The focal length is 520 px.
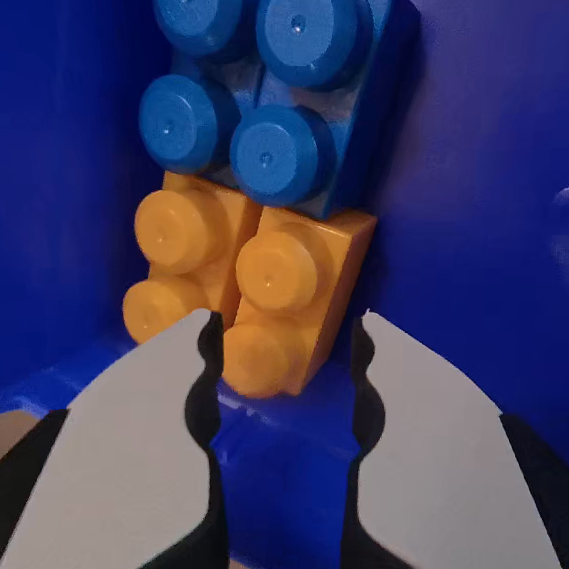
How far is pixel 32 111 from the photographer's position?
0.142m

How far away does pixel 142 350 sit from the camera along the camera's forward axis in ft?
0.353

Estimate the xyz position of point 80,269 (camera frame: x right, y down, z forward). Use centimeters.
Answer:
(-6.9, -0.3, 17.8)

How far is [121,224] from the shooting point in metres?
0.188

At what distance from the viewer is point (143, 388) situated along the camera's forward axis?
9.5 cm

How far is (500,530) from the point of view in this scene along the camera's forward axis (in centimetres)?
6.7

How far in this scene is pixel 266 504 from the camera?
0.496 feet

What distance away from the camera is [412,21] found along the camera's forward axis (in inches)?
6.77

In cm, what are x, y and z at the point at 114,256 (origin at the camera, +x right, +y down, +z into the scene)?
(-6.1, -0.7, 19.0)

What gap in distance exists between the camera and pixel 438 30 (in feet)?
0.585

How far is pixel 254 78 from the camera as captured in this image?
163 mm
